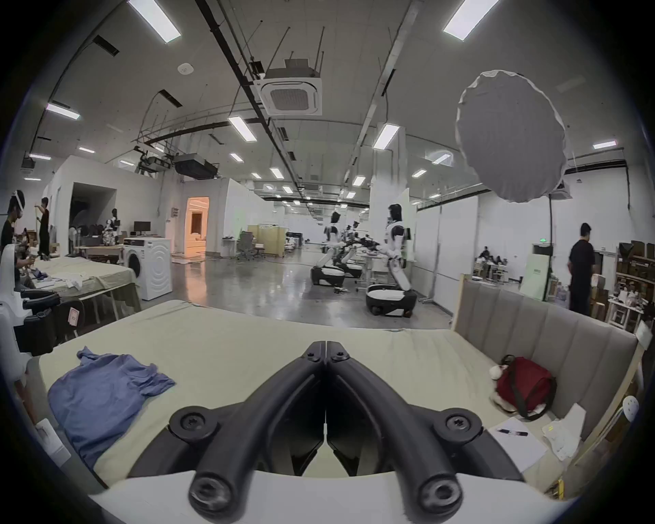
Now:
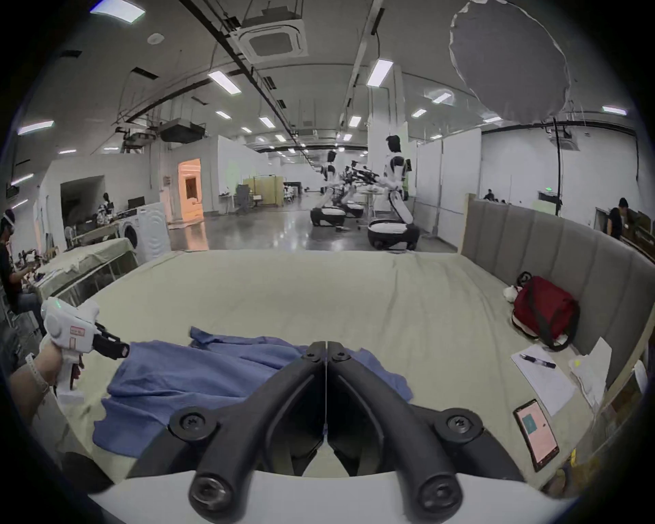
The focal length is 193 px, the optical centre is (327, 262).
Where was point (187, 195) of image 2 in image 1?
[192, 230]
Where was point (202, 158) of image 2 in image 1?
[211, 197]
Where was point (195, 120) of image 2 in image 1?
[210, 159]
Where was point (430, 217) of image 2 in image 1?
[427, 282]
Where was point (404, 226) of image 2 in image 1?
[402, 293]
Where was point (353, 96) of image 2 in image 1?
[359, 155]
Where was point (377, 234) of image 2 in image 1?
[375, 301]
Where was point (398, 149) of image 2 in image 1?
[399, 218]
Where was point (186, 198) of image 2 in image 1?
[190, 232]
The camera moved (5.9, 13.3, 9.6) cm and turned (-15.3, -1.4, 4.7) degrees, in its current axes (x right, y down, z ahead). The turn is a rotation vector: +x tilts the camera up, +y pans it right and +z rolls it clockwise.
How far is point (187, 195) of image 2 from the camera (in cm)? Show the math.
Match in image 1: (192, 230)
Lens distortion: too large to triangulate
Depth ≈ 607.1 cm
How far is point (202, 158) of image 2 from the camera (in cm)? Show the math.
Match in image 1: (211, 197)
Lens distortion: too large to triangulate
Depth ≈ 544.2 cm
